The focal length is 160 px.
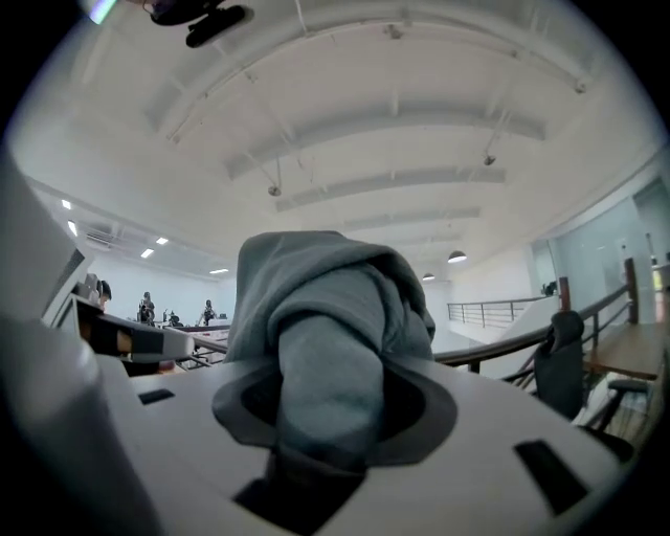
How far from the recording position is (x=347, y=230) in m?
4.675

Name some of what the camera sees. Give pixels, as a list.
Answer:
- cloth (326,315)

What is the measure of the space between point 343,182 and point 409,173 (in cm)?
140.6

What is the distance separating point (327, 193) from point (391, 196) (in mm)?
1508

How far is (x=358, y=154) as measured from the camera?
2.383 metres

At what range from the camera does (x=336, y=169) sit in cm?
272.0

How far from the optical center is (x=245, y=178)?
7.859ft

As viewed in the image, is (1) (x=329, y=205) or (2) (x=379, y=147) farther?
(1) (x=329, y=205)

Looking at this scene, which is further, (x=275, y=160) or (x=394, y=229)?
(x=394, y=229)

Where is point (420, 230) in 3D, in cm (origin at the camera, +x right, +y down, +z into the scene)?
(268.5, -124.5, 467.5)

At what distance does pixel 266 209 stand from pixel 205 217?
59.25 inches

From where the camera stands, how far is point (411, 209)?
3975 mm

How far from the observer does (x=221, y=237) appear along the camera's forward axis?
7.341 ft

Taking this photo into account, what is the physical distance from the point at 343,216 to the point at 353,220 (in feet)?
1.209

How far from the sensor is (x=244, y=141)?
1.765m

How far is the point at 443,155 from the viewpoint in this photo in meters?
2.227

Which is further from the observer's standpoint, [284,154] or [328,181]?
[328,181]

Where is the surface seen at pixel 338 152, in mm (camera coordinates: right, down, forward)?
(26, -2000, 2330)
